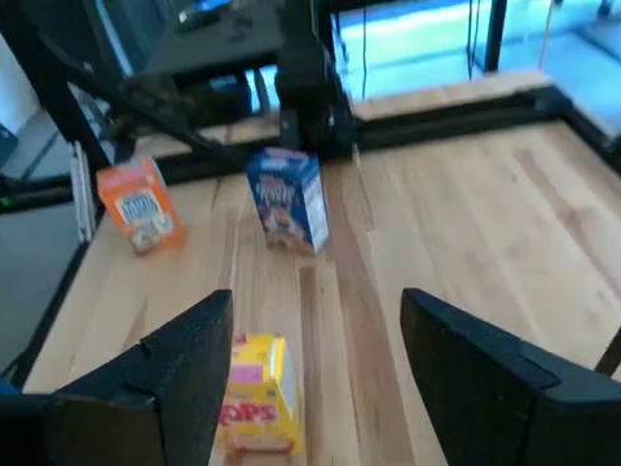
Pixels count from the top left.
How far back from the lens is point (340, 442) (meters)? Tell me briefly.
Maybe 0.362 metres.
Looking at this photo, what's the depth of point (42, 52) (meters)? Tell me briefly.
Roughly 0.527 metres.
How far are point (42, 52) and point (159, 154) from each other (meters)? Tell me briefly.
About 0.261 metres.
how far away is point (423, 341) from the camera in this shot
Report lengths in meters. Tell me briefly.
Approximately 0.093 metres.
